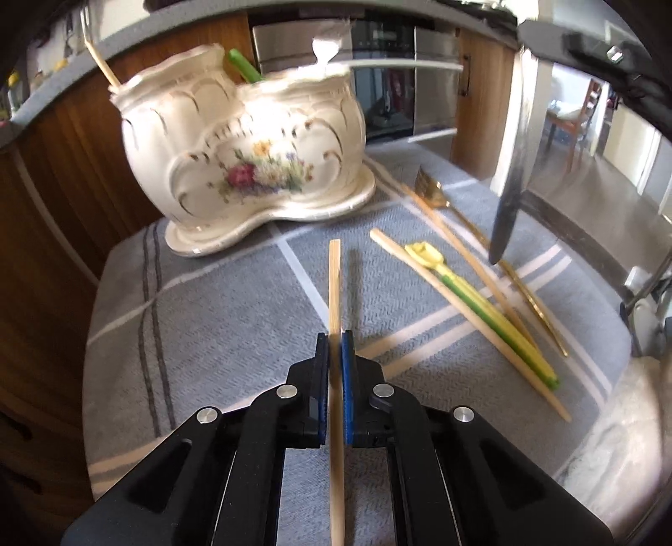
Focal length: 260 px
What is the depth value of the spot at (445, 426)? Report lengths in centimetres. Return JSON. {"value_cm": 6.5}
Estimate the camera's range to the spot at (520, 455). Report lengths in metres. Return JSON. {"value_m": 0.045}
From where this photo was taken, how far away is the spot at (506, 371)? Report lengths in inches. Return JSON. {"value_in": 4.6}
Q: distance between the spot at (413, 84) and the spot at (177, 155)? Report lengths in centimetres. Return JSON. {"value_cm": 64.1}
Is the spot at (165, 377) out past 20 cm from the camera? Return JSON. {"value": false}
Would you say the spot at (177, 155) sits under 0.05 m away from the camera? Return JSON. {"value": false}
